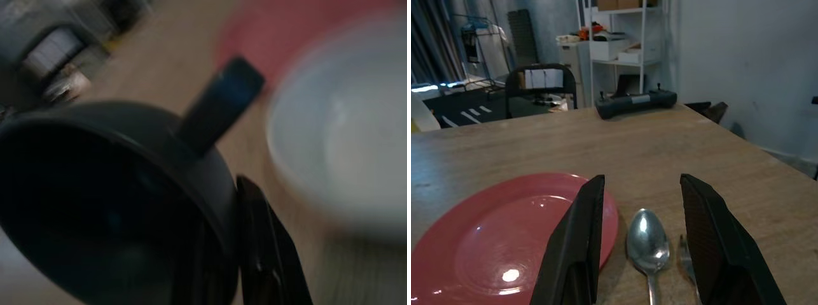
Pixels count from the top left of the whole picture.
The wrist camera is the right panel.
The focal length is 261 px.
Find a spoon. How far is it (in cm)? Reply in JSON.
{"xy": [648, 244], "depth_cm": 23.9}
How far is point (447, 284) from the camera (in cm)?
22.8
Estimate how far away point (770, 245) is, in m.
0.253
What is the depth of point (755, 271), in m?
0.063
